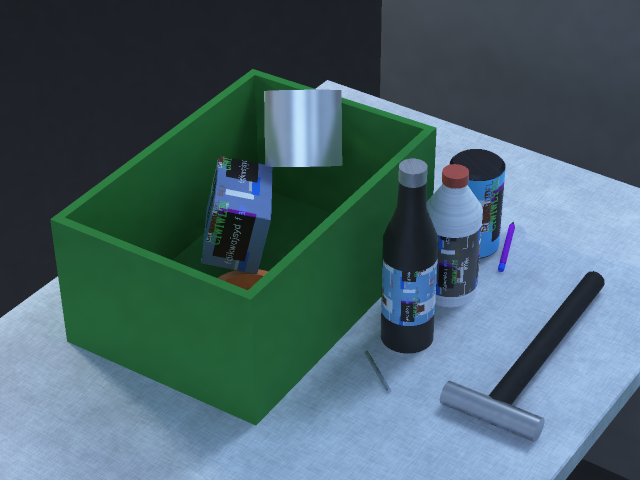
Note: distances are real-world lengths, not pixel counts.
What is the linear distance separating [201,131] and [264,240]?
0.177 metres

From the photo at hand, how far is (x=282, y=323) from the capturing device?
5.125 feet

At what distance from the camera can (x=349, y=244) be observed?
5.384 feet

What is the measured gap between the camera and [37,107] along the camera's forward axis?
11.170 ft

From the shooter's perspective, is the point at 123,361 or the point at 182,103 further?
the point at 182,103

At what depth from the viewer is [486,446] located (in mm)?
1558

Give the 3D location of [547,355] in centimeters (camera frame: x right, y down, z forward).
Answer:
(25.1, 12.7, 165.2)

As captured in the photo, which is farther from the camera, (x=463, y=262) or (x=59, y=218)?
(x=463, y=262)

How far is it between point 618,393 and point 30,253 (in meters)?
1.610

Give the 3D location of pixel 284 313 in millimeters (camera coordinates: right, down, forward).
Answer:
(-37, 76, 1559)

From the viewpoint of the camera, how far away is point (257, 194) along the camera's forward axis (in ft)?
5.615

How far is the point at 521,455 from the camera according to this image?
1.547 m

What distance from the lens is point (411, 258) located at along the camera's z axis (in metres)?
1.600

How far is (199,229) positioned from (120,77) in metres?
1.733

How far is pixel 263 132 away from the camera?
1888mm

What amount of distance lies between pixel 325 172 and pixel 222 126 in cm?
14.4

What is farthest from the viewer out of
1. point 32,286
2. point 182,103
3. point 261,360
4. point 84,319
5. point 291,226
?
point 182,103
